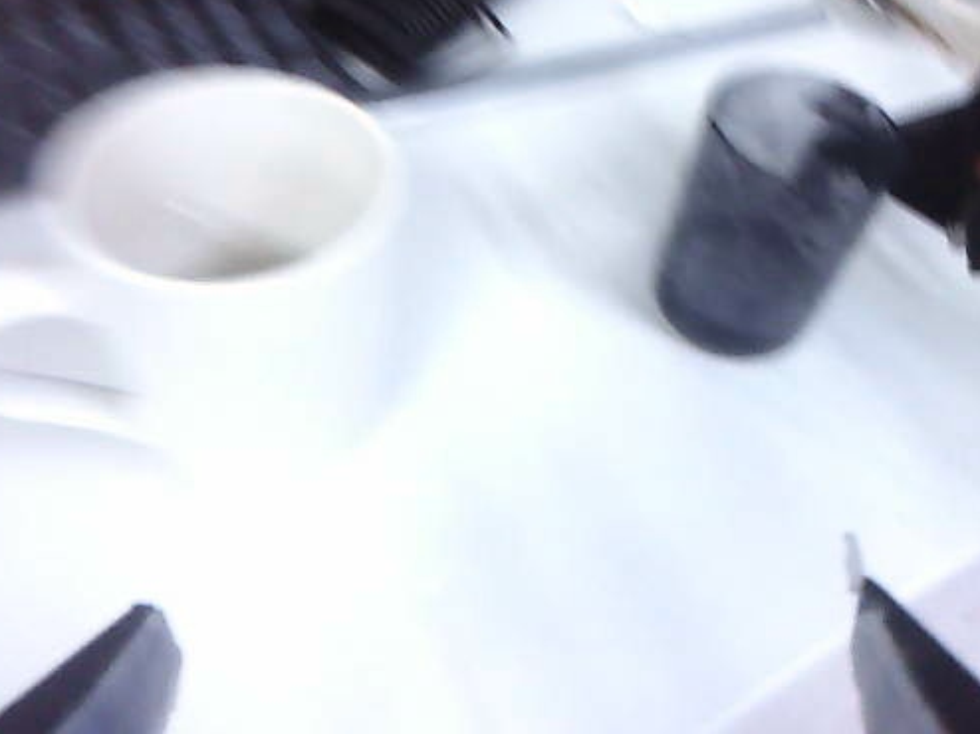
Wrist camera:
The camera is 29.3 cm above the table.
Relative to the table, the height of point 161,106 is 11.5 cm.
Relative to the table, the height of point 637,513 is 0.0 cm.
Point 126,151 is 10.6 cm above the table.
